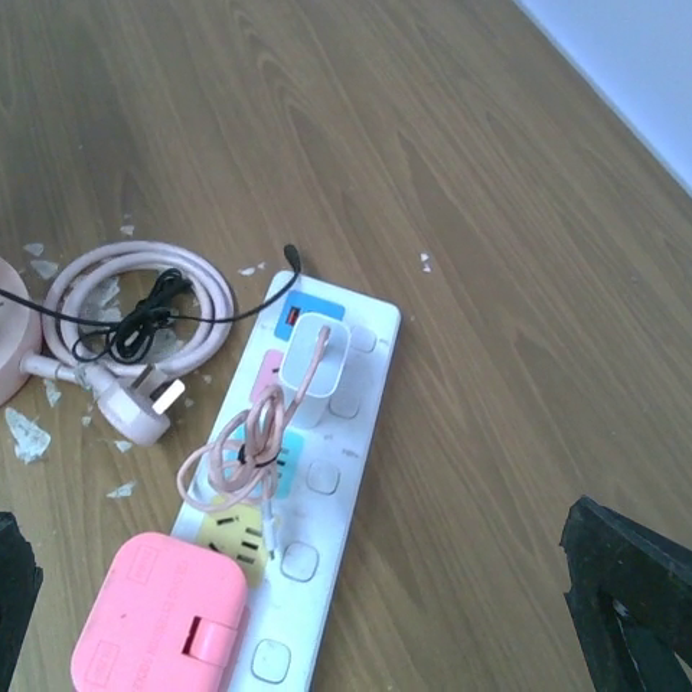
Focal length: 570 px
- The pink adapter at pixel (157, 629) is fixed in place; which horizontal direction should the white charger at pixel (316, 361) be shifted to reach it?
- left
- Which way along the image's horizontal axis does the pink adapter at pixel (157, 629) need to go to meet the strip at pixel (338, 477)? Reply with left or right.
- right
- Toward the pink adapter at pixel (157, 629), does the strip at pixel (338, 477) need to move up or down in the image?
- down
